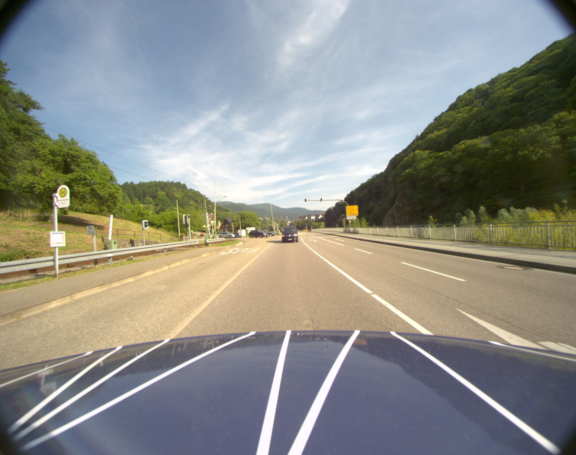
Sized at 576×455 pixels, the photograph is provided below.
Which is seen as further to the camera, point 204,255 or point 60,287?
point 204,255

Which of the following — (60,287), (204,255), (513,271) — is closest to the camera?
(60,287)

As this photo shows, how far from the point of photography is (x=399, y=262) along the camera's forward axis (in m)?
9.49

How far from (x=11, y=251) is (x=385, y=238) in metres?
29.1

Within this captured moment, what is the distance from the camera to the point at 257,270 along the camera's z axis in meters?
8.52

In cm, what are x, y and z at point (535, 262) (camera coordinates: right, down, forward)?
(888, 117, 730)

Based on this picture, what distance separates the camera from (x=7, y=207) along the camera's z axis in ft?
78.5

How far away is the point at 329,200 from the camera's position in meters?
38.8

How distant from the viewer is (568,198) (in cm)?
5469

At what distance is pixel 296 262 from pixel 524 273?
816 centimetres

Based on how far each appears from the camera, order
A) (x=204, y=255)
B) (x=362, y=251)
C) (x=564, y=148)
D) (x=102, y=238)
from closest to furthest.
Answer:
(x=204, y=255) < (x=362, y=251) < (x=102, y=238) < (x=564, y=148)

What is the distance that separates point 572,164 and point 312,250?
9107 cm

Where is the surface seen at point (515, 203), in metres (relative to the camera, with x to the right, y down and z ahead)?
(69.59, -8.09, 62.31)

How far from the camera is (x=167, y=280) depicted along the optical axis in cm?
725

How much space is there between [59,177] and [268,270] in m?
24.1

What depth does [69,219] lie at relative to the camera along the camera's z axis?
26.5 m

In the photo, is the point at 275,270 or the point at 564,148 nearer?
the point at 275,270

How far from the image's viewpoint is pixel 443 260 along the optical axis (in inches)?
371

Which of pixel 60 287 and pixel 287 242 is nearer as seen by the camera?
pixel 60 287

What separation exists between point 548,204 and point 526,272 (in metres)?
84.6

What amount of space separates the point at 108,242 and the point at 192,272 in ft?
44.7

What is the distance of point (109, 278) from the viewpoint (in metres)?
7.19

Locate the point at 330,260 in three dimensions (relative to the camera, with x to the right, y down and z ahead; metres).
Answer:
(2.18, 1.59, 10.64)
